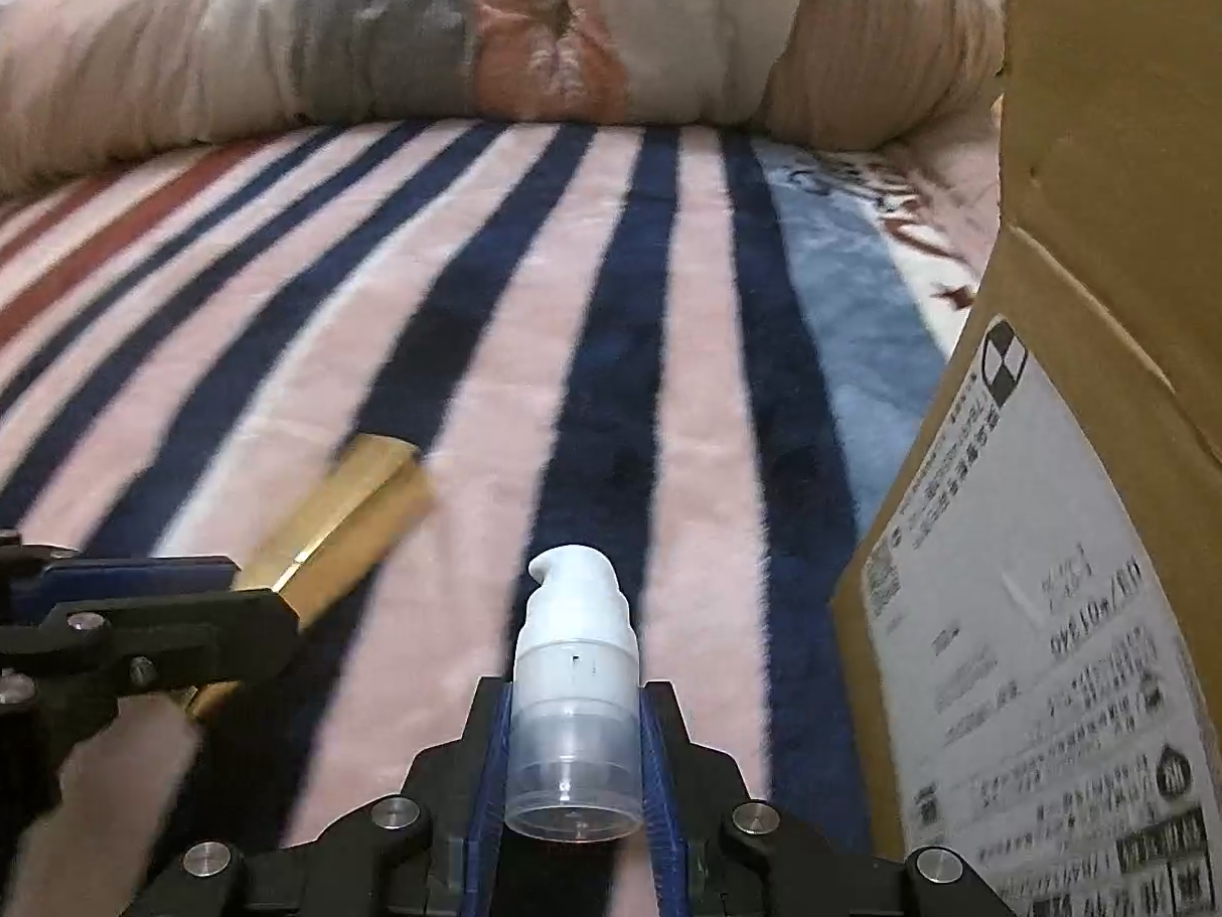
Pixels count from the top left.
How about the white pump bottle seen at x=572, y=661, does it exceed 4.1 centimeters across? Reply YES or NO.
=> NO
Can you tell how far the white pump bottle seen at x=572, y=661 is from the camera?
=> The depth of the white pump bottle seen at x=572, y=661 is 0.111 meters.
